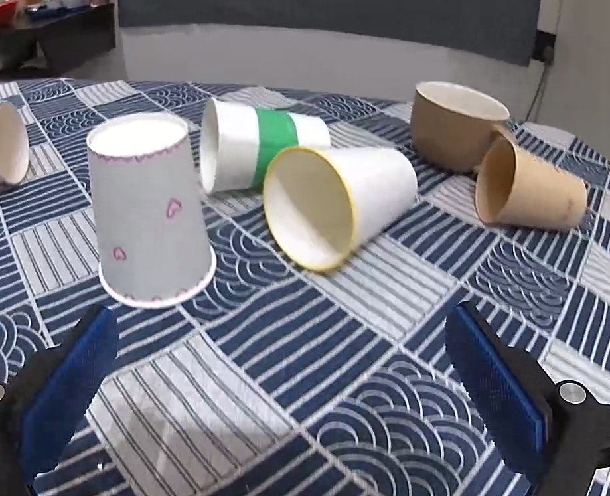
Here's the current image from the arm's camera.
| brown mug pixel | (457, 134) |
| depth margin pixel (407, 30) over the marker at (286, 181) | no marker in this image |
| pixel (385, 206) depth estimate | 255 mm |
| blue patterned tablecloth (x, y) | (344, 383) |
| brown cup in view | yes |
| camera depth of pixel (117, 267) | 208 mm |
